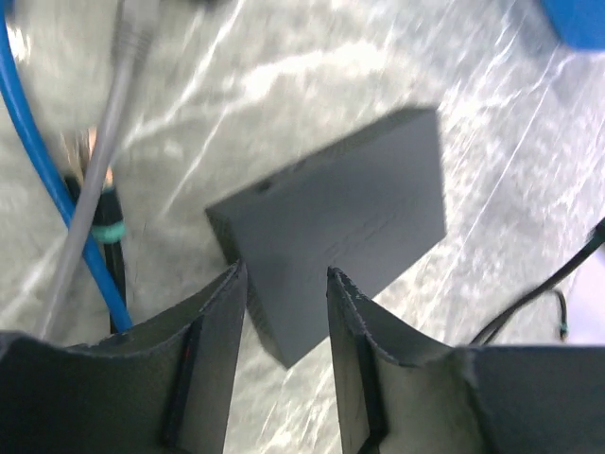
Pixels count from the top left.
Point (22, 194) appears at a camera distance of 13 centimetres.
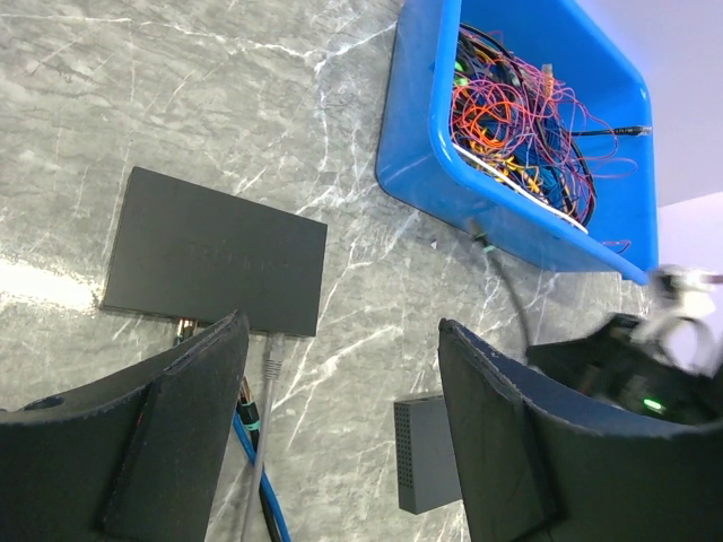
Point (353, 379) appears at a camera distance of 41 centimetres.
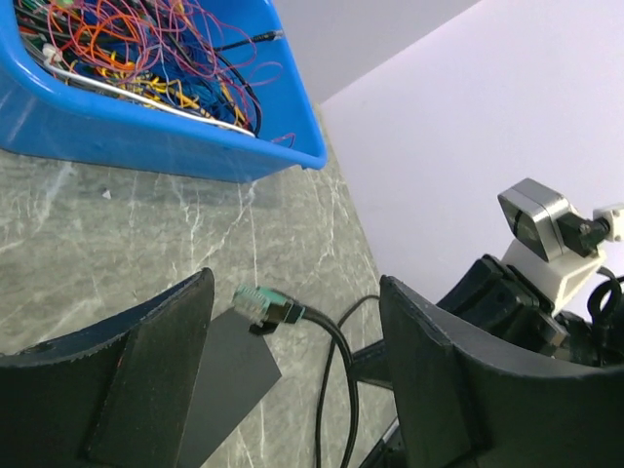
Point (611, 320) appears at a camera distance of 25 centimetres.
